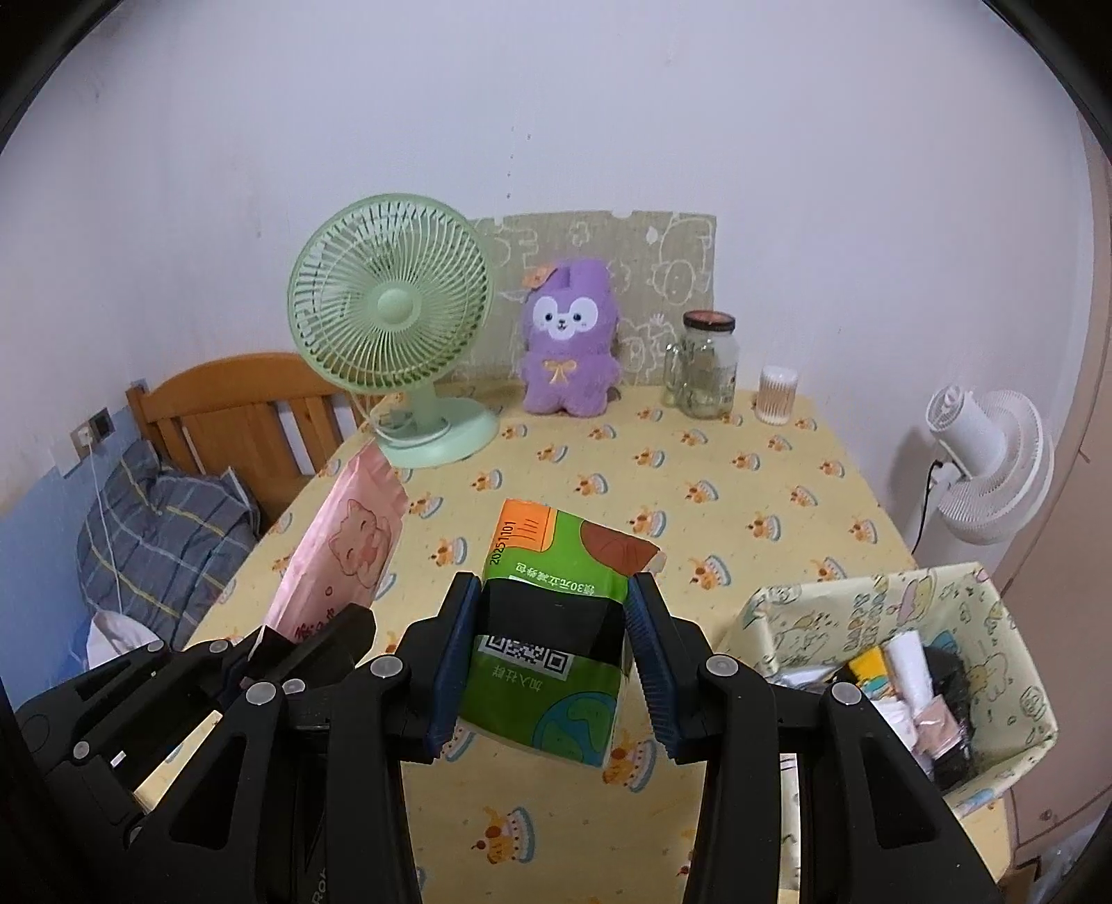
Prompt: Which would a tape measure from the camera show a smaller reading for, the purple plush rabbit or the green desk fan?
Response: the green desk fan

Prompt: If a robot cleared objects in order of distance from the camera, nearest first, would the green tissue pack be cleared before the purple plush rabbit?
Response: yes

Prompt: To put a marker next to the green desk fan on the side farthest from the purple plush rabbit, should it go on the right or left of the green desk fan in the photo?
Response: left

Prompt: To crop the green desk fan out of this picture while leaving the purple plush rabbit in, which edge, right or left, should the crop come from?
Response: left

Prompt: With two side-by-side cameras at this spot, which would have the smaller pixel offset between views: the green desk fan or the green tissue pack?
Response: the green desk fan

